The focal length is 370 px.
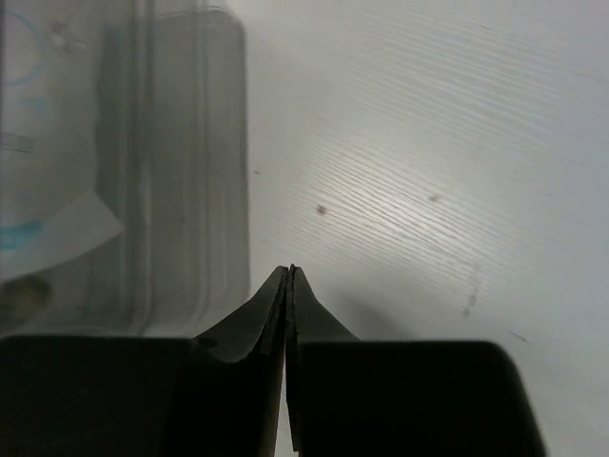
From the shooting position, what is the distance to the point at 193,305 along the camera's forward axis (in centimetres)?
27.6

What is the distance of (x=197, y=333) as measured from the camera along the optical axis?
27.3 cm

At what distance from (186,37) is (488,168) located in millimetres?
245

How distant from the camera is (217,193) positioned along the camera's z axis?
0.898ft

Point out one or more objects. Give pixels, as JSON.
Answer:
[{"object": "packet", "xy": [52, 231]}]

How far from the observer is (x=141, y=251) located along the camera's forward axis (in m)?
0.289

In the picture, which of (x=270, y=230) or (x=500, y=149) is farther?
(x=270, y=230)

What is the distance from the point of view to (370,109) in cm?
25.2

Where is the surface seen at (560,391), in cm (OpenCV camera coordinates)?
(14.7, 9.1, 21.2)

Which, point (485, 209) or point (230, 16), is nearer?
point (485, 209)

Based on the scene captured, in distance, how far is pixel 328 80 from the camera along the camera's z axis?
261 mm

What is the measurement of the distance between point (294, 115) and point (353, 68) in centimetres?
5.2

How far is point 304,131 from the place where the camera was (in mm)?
263

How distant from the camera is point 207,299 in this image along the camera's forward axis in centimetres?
27.3

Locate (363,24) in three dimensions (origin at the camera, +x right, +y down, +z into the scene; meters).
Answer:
(0.041, -0.146, 0.257)

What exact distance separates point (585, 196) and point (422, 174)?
0.306ft

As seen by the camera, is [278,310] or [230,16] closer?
[278,310]

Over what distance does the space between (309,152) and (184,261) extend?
4.86 inches
